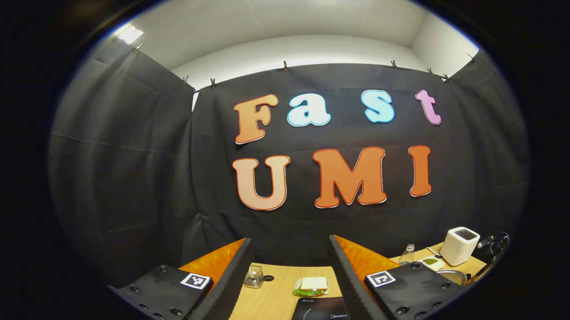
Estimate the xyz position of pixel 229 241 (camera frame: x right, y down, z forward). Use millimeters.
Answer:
(-339, 563, 832)

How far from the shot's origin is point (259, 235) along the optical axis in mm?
807

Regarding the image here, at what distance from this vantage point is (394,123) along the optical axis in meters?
0.695

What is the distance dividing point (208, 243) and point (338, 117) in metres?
1.087

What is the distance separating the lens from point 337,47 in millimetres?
1570

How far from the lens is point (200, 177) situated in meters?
0.841

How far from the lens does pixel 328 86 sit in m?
0.839

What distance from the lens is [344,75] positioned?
82.8cm

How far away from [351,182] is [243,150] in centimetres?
60.1

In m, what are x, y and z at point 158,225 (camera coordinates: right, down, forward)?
(-0.580, 0.330, 0.505)

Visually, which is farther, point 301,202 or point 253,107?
point 253,107

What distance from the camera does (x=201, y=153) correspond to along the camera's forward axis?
89.9cm

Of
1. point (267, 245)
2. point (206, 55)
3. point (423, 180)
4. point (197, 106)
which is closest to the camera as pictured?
point (423, 180)

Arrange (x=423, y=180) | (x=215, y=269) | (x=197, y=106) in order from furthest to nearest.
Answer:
(x=197, y=106), (x=423, y=180), (x=215, y=269)

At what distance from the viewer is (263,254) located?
2.600ft

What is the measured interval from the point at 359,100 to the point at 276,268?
1121mm

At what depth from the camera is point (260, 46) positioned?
70.98 inches

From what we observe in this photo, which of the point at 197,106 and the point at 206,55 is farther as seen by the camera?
the point at 206,55

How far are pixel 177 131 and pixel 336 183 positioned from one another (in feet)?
3.135

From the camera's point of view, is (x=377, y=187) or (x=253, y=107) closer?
(x=377, y=187)

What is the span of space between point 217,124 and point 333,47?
1929mm

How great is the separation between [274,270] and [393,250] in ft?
2.215

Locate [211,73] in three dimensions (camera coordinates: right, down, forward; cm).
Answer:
(-105.3, -141.7, 182.7)
